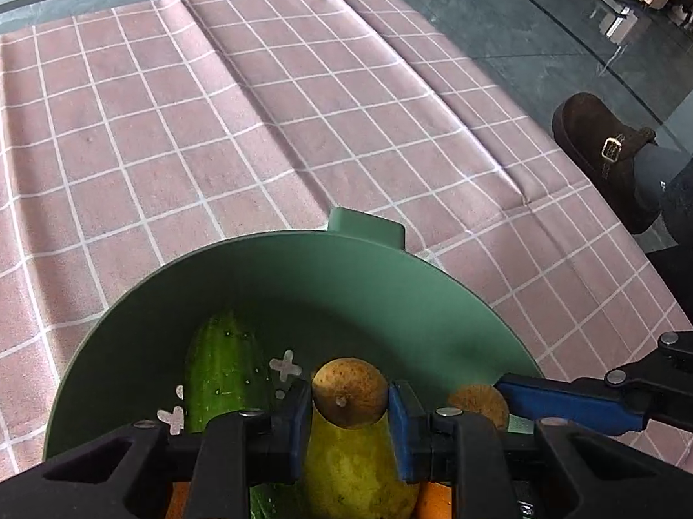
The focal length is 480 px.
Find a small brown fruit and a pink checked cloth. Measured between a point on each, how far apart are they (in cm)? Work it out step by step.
Small brown fruit: pixel (351, 390), depth: about 14.2 cm
Pink checked cloth: pixel (13, 183), depth: about 23.7 cm
Difference in the image plane: about 22.7 cm
Depth difference = 23.7 - 14.2 = 9.5 cm
Total distance = sqrt(difference in the image plane^2 + depth difference^2) = sqrt(22.7^2 + 9.5^2) = 24.6 cm
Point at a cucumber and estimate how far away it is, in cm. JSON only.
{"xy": [228, 372], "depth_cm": 16.7}
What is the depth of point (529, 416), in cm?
16.1
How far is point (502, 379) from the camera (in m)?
0.17
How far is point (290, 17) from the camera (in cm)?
41.0
